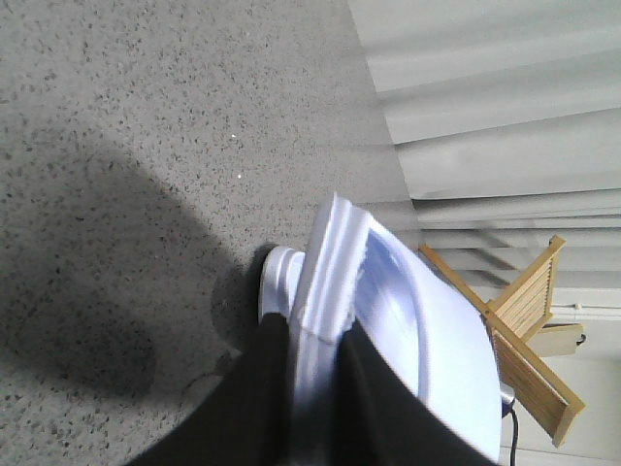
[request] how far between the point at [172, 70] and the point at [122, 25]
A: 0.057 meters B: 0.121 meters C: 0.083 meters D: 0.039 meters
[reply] D
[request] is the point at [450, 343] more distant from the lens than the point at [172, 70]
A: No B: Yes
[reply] A
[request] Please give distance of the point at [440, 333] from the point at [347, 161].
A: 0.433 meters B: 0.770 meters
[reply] A
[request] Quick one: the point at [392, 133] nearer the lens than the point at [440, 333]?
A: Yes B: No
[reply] B
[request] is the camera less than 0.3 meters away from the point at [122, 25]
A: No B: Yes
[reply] B
